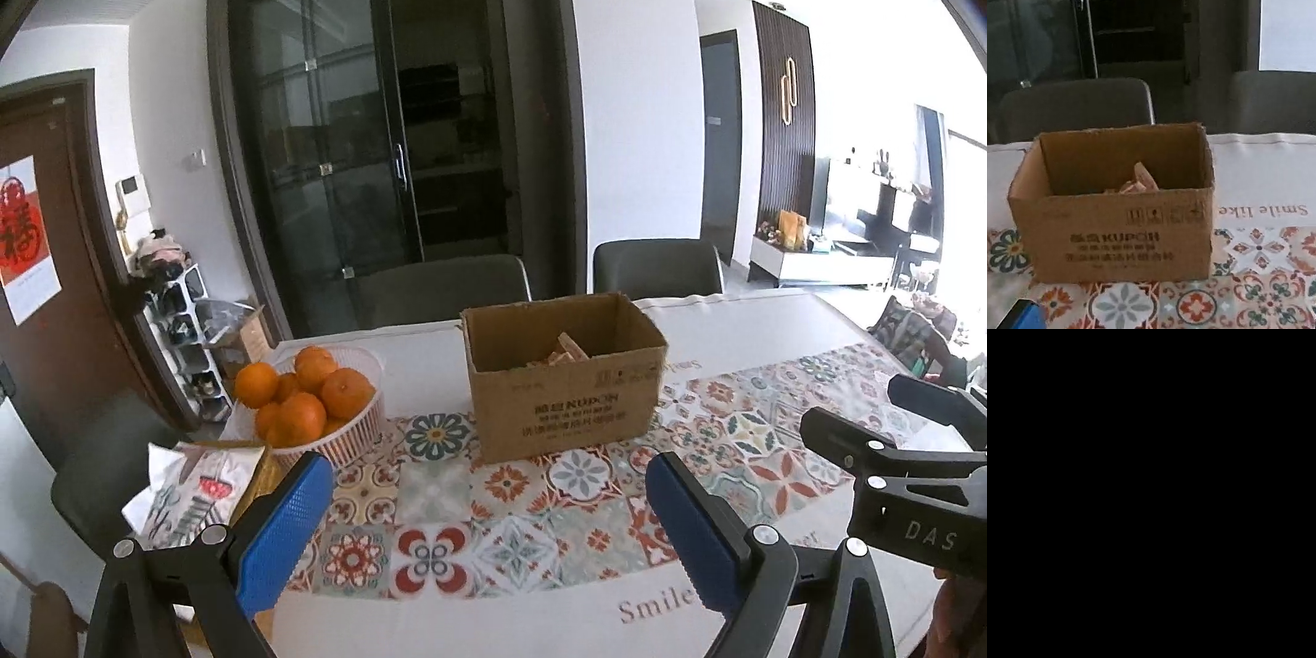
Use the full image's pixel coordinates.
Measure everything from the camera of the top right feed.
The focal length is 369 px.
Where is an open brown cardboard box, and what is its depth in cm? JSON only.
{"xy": [1114, 207], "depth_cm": 38.8}
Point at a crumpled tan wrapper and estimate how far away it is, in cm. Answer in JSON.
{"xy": [1138, 180], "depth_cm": 51.5}
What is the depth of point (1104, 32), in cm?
312.9
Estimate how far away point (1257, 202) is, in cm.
59.5
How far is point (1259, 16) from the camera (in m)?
1.342
